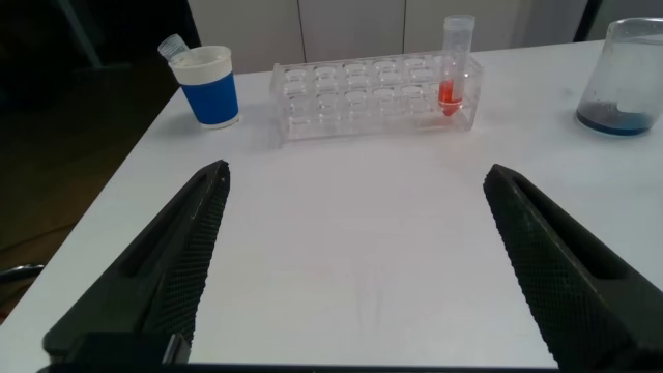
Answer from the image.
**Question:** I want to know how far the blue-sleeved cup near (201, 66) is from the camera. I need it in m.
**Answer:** Close to 0.399 m.

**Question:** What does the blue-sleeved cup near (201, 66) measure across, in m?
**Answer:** Somewhere near 0.063 m.

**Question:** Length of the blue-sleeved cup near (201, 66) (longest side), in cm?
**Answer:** I'd guess 10.9 cm.

